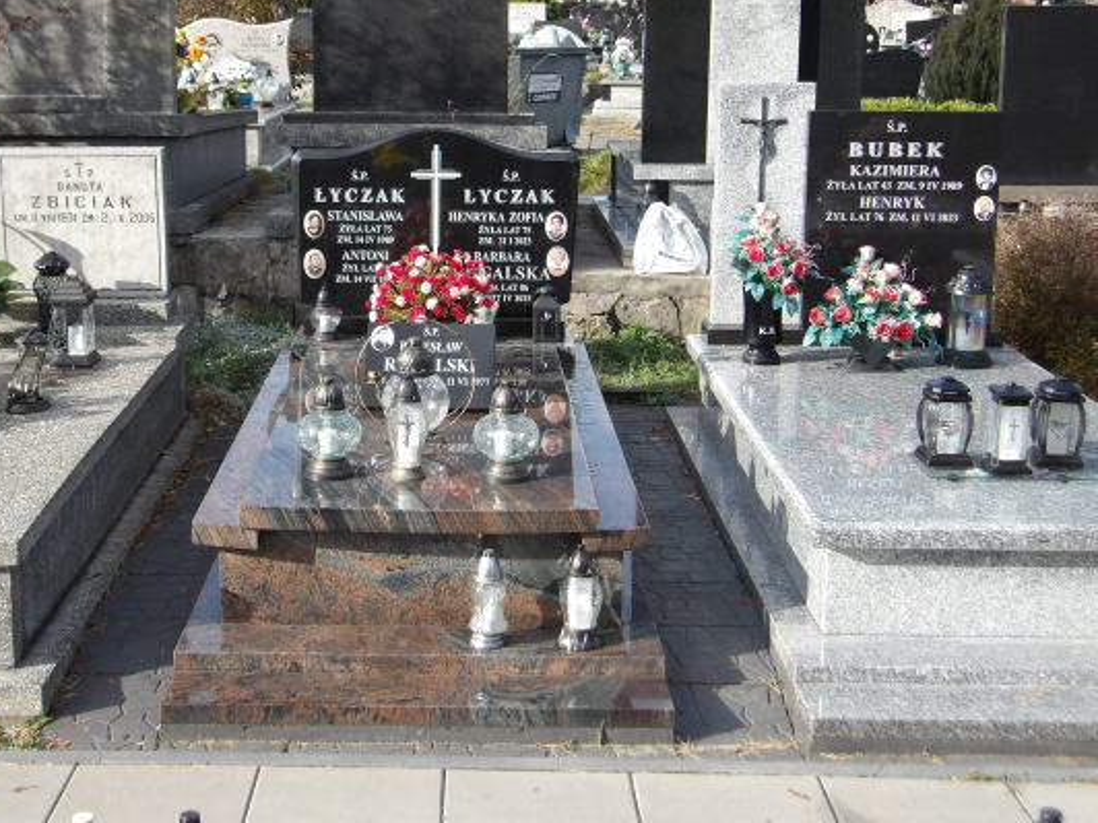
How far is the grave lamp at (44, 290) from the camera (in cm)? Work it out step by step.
Endpoints: (65, 257), (40, 331)
True span ≈ 27.9 cm
Apparent span = √((65 - 40)² + (331 - 257)²) = 78 px
Focal length ≈ 1600 px
Distance from the camera = focal length · true span / apparent span = 1600 · 27.9 / 78 = 572.3 cm
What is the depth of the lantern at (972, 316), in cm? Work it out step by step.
Endpoints: (971, 264), (969, 368)
True span ≈ 32.2 cm
Apparent span = √((971 - 969)² + (368 - 264)²) = 104 px
Distance from the camera = focal length · true span / apparent span = 1600 · 32.2 / 104 = 495.4 cm
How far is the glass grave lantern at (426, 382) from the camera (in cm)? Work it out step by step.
Endpoints: (419, 339), (383, 410)
True span ≈ 21.2 cm
Apparent span = √((419 - 383)² + (410 - 339)²) = 80 px
Distance from the camera = focal length · true span / apparent span = 1600 · 21.2 / 80 = 424.0 cm
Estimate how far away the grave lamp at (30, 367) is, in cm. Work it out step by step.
Endpoints: (30, 332), (32, 413)
True span ≈ 22.3 cm
Apparent span = √((32 - 30)² + (413 - 332)²) = 81 px
Distance from the camera = focal length · true span / apparent span = 1600 · 22.3 / 81 = 440.5 cm
